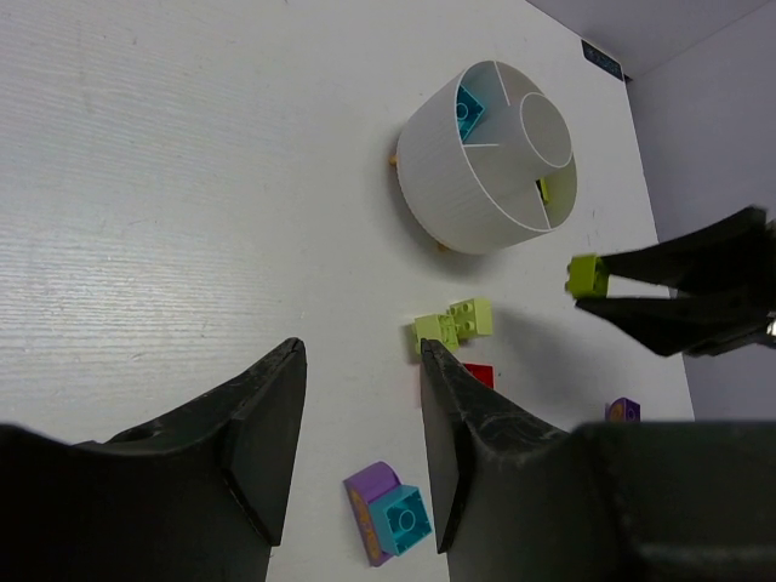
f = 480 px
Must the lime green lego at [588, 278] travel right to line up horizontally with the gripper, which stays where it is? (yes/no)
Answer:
no
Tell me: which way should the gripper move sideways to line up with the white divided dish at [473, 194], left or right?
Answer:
right
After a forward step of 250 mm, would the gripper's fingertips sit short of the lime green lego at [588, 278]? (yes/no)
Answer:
no
